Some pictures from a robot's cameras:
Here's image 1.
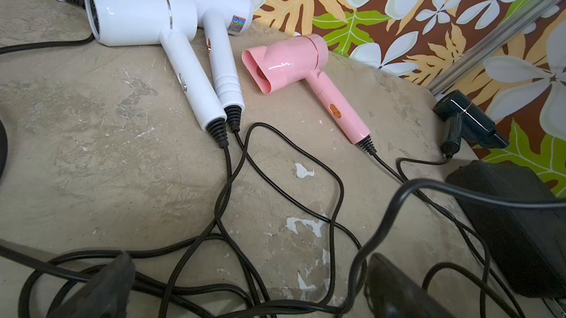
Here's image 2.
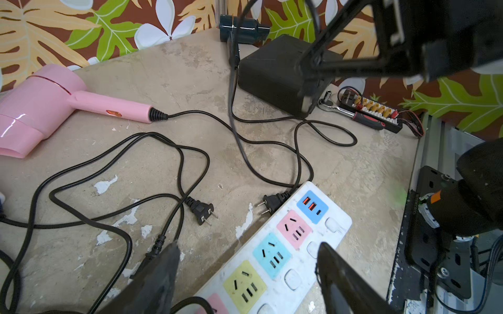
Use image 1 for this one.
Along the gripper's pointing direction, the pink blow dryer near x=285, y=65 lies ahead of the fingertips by 28.9 cm.
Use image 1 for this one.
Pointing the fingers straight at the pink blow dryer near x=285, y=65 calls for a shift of 4.8 cm to the right and 1.6 cm up.
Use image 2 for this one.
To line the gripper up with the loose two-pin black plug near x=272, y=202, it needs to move 3.4 cm to the right.
